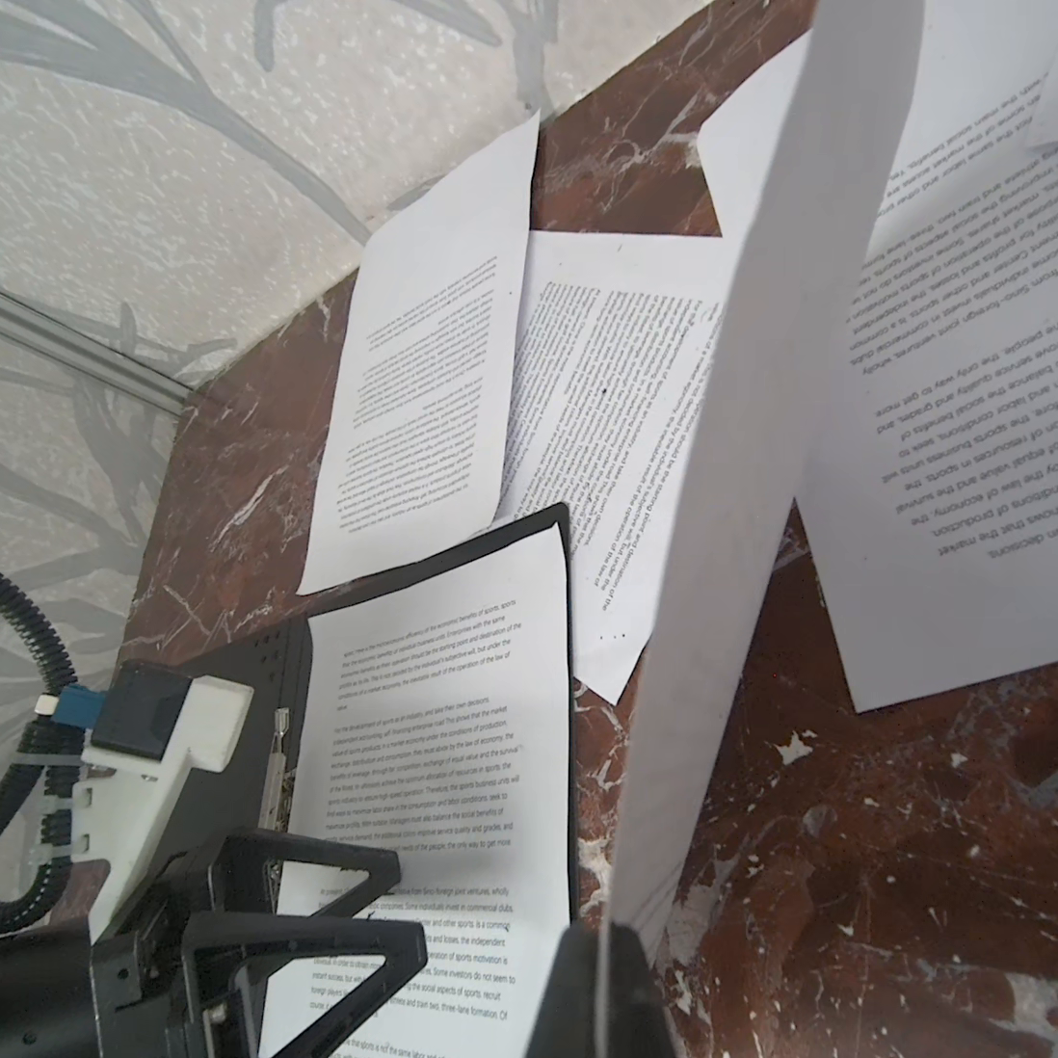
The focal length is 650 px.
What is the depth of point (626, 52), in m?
0.43
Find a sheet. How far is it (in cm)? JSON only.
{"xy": [406, 495], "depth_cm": 42.6}
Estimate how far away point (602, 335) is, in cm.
35.2
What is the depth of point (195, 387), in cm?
81.6
